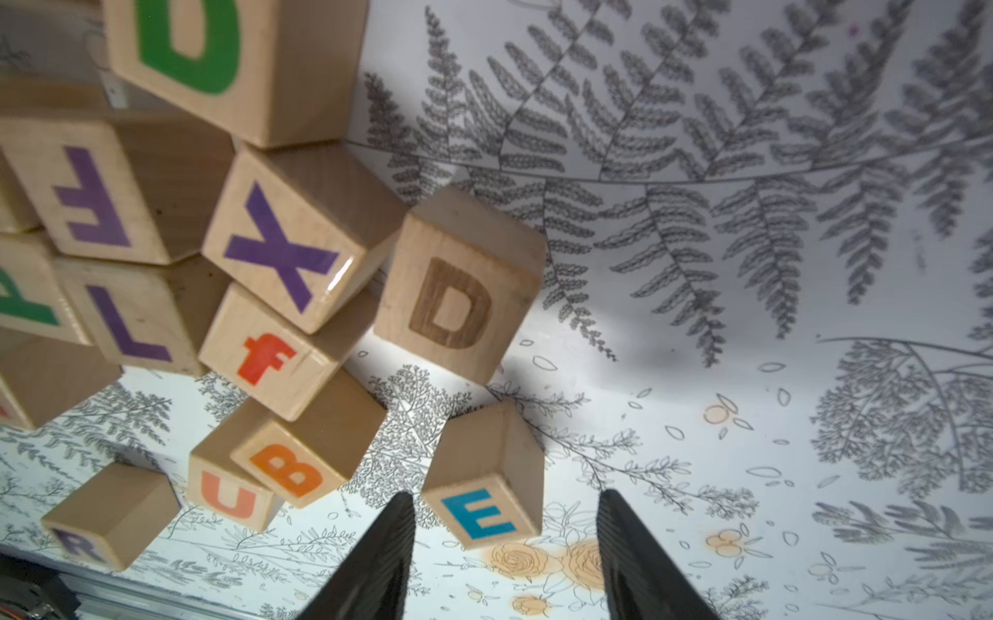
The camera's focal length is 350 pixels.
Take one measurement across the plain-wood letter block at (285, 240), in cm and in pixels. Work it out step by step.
Physical size ≈ 3.8 cm
Opposite edges: (248, 289), (350, 155)
Apparent size = √((350 − 248)² + (289 − 155)²) = 168 px
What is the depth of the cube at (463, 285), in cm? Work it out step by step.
Physical size ≈ 2.9 cm
Opposite edges: (395, 251), (524, 316)
Apparent size = √((524 − 395)² + (316 − 251)²) = 144 px
Depth = focal length × physical size / apparent size = 350 × 2.9 / 144 = 7.0 cm
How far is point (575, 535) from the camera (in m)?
0.152
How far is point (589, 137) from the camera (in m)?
0.082
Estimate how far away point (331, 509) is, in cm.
16.9
